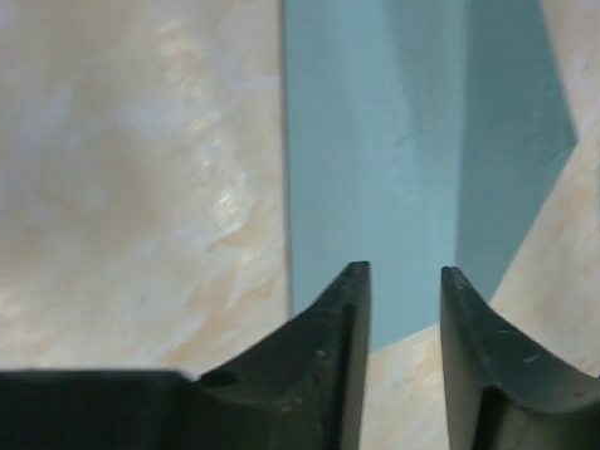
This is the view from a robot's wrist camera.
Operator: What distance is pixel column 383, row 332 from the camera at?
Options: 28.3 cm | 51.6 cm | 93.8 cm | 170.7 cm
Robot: 28.3 cm
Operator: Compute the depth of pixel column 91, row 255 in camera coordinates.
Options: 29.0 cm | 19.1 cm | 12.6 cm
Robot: 19.1 cm
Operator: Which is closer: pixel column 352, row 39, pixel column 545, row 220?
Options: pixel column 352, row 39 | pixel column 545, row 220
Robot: pixel column 352, row 39
